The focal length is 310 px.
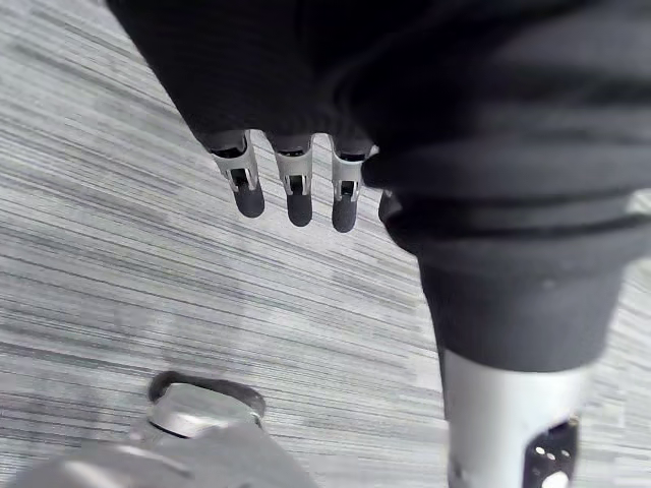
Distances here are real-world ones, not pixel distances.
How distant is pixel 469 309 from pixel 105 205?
543 millimetres

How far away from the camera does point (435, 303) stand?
70 mm

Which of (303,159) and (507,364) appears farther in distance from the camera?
(303,159)

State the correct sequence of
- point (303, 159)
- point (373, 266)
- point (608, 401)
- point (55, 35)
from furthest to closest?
point (608, 401), point (373, 266), point (55, 35), point (303, 159)

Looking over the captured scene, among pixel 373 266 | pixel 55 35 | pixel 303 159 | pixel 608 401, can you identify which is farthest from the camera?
pixel 608 401

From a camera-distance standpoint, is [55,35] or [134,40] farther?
[55,35]

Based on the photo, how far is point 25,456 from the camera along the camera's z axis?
1.311 ft

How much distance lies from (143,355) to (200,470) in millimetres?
293

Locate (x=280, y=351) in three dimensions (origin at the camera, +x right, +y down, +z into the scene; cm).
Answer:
(-9.9, 17.8, 55.9)

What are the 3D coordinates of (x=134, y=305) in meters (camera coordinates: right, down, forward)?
(-0.302, 0.078, 0.465)

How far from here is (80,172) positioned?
0.443 meters

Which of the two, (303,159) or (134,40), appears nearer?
(134,40)

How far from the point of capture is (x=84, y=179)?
44.5cm

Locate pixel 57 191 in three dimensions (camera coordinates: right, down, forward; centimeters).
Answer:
(-38.9, -8.7, 43.0)

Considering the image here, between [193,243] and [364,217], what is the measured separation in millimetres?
342

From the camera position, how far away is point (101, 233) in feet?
1.481

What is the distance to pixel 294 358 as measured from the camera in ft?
1.872

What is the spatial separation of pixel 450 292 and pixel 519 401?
1.05 inches

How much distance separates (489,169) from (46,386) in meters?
0.588

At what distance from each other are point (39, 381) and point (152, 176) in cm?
32.3

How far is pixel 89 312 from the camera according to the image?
440 mm

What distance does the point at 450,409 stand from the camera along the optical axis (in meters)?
0.077

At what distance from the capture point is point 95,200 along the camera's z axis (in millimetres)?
449
